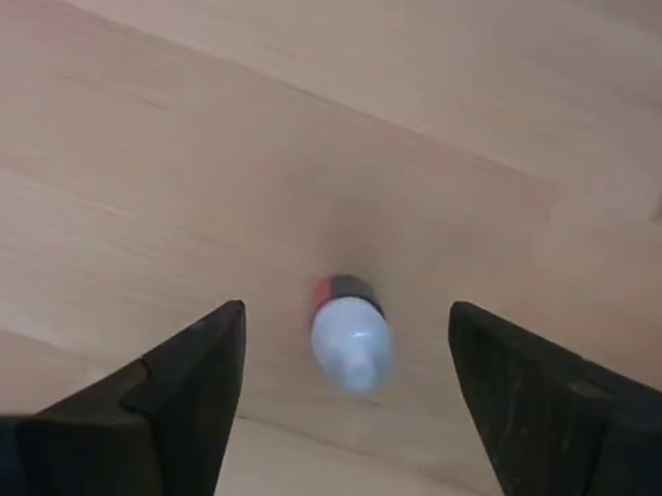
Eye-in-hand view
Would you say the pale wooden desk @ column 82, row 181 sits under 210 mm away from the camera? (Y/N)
Y.

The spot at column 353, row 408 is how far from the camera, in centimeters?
12.9 cm.

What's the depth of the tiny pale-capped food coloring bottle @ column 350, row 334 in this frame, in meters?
0.109 m.

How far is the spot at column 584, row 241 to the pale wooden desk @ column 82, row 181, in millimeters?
139 mm.

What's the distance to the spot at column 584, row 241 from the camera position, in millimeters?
124 mm.

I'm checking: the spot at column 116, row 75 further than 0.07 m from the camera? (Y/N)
Y.

